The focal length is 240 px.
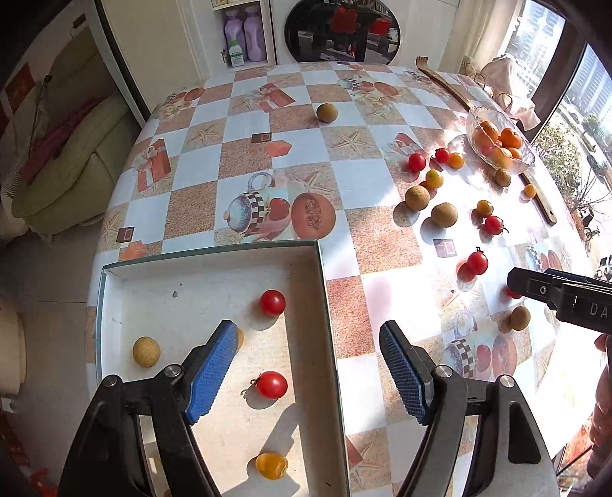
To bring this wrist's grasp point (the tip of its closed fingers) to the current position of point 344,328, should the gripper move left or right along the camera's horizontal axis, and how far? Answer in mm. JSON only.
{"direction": "right", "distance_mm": 29}

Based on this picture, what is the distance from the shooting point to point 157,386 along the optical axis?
0.06 meters

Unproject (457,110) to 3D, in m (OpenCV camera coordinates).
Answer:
(0.273, -0.276, 0.301)

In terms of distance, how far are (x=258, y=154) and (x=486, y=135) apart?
296mm

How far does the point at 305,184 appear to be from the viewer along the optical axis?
23.2cm

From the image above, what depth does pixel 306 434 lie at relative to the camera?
0.15m

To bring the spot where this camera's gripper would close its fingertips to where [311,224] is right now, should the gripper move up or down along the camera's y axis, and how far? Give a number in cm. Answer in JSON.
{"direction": "up", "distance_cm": 6.9}

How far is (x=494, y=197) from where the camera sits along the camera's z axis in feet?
0.75

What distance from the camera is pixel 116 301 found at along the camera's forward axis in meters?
0.18

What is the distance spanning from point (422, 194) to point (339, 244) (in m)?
0.10

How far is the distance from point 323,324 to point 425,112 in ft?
1.17

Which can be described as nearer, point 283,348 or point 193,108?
point 283,348

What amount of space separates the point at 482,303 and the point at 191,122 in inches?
17.59

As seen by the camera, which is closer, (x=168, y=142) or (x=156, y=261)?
(x=156, y=261)

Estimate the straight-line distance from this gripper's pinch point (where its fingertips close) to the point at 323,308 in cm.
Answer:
5.5

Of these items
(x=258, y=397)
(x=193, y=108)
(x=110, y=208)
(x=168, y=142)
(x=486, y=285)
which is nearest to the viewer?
(x=258, y=397)

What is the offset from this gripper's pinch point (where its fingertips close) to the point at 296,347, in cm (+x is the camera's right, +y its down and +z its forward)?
(-0.9, 3.2, 4.3)

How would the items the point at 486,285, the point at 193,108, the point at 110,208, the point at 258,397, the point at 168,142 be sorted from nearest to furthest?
the point at 258,397
the point at 486,285
the point at 110,208
the point at 168,142
the point at 193,108

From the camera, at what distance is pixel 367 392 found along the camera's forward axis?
16.2cm

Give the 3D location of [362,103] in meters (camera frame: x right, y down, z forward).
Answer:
(0.081, -0.238, 0.291)

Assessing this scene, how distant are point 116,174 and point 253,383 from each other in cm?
105.8

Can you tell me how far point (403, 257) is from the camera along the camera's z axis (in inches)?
7.93

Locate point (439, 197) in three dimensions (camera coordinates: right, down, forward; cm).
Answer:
(14.5, -7.0, 22.6)

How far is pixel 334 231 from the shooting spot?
0.21 metres

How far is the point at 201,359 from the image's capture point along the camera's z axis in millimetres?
80

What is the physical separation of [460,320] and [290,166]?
232 mm
